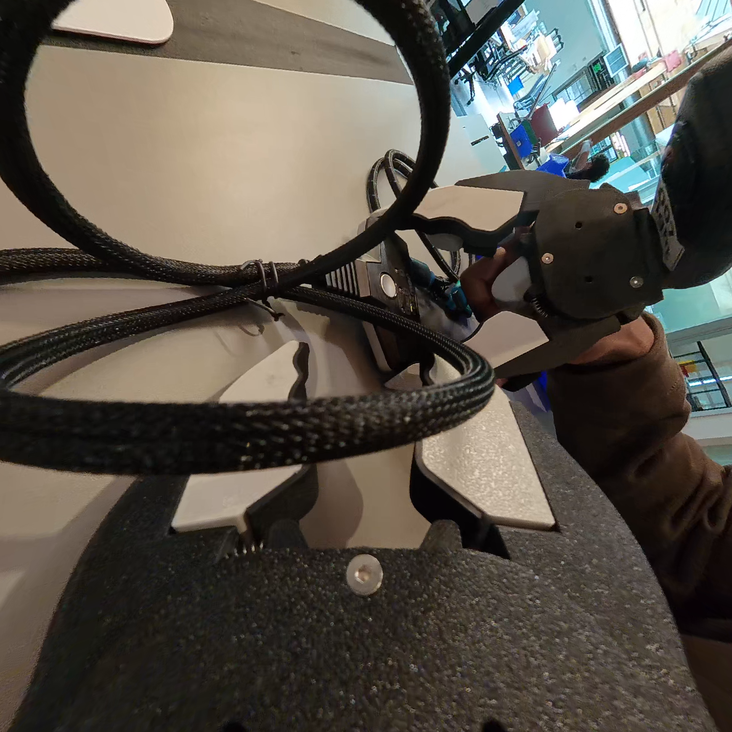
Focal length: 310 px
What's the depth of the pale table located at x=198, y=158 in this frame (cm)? 14.9
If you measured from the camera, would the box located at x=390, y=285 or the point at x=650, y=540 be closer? box located at x=390, y=285
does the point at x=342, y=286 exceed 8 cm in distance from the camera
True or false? True.
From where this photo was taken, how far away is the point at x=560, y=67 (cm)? 438.9
